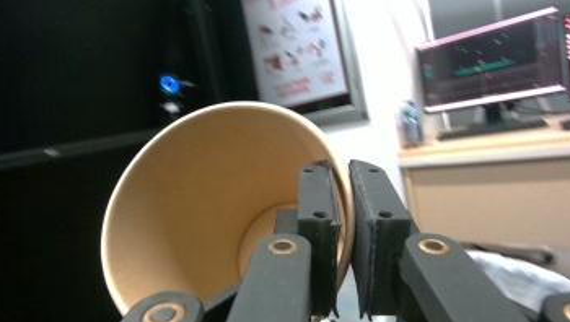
[INFO] the point at [204, 20] z distance from camera: 5.7 feet.
[INFO] the point at [336, 41] distance from viewpoint: 5.2 feet.
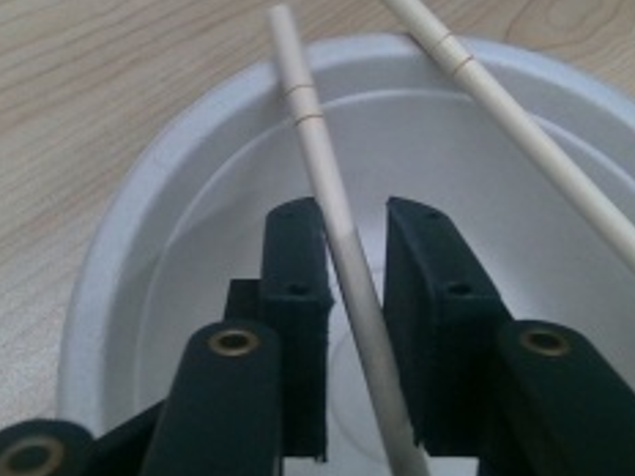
[INFO] the point at [628, 321] z distance from camera: 0.4 feet.
[INFO] the point at [630, 12] distance from viewpoint: 0.6 feet.
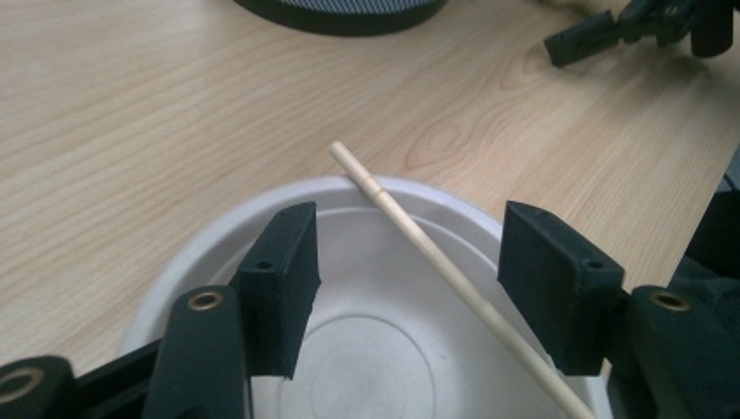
[INFO] the point at [435, 350] z distance from camera: 0.5 feet.
[INFO] the point at [236, 222] distance from viewpoint: 0.4 feet.
